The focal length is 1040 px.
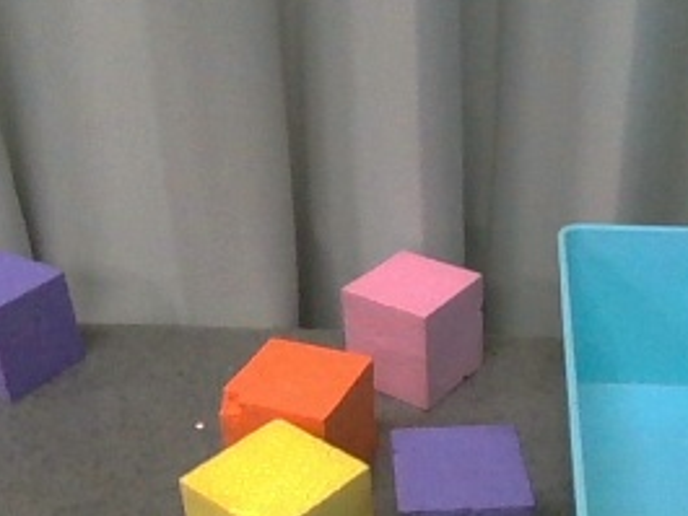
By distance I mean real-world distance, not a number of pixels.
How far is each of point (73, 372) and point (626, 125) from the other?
1.198ft

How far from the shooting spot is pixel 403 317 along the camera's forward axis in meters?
0.579

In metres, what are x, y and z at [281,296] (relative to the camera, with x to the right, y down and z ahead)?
(-0.040, 0.026, 0.687)

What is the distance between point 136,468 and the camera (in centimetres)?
55.5

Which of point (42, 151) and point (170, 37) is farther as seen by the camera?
point (42, 151)

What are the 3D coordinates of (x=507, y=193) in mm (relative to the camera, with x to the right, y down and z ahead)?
(106, -41, 668)

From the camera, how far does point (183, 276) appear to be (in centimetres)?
68.3

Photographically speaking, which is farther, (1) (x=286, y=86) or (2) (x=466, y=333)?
(1) (x=286, y=86)

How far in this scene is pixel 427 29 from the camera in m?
0.591

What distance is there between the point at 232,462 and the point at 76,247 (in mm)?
302

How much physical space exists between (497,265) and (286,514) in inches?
12.53

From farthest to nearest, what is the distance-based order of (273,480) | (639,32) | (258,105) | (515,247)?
(515,247) > (258,105) > (639,32) > (273,480)

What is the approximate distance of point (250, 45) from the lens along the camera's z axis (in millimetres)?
617

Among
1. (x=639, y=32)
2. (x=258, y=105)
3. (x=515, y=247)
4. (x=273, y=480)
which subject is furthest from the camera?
(x=515, y=247)

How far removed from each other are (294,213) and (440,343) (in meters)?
0.155

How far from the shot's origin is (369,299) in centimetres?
59.1

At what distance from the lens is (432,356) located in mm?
585

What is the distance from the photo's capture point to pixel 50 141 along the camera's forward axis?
67.4 centimetres

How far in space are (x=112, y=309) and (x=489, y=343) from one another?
0.257 meters

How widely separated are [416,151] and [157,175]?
0.162 m

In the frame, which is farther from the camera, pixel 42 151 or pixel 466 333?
pixel 42 151

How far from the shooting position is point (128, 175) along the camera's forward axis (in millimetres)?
664

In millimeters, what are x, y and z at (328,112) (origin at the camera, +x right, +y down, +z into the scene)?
(-8, -87, 645)
